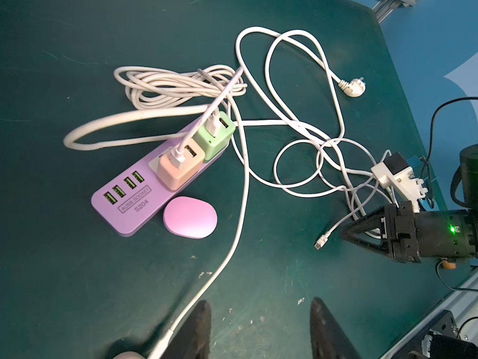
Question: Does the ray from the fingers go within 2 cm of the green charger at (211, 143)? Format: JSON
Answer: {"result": false}

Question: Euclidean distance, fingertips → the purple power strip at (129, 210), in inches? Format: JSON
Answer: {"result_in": 7.0}

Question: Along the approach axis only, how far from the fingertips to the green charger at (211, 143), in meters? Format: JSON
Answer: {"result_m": 0.154}

